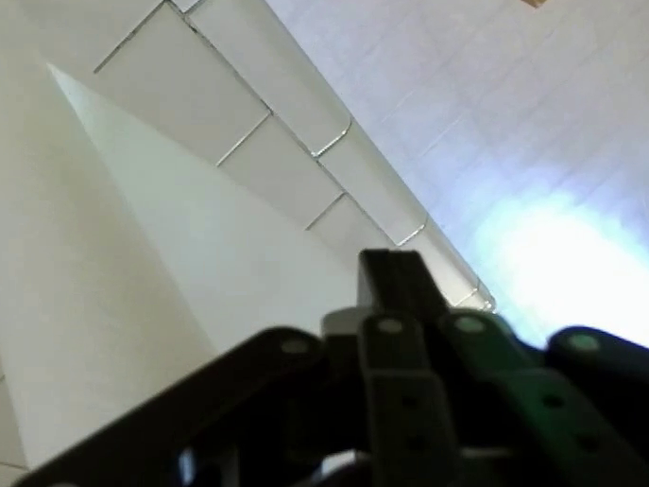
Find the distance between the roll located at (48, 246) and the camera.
Looks like 0.20 m.
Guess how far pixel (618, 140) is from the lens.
I'd say 2.52 m.
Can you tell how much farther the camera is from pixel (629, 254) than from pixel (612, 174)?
0.56 m more distance.
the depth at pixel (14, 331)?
Pixel (14, 331) sits about 0.19 m away.
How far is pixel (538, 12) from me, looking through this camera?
Estimated at 1.89 m.
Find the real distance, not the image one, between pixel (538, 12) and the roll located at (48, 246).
~1.91 m
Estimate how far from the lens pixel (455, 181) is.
Around 2.18 m.
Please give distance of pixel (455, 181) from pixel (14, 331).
roughly 2.06 m
